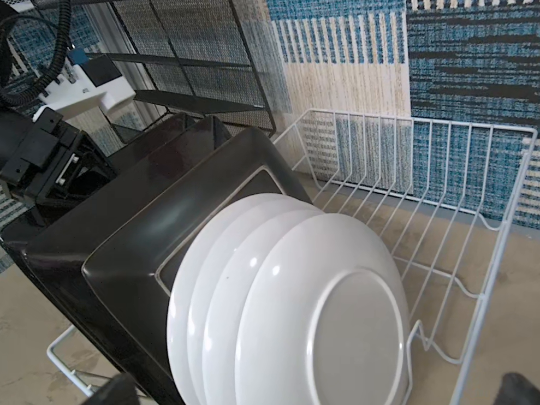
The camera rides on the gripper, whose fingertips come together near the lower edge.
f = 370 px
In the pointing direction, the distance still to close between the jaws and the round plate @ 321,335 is 126 millimetres.
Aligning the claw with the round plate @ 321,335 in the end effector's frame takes 5 millimetres to the right and 115 millimetres down.
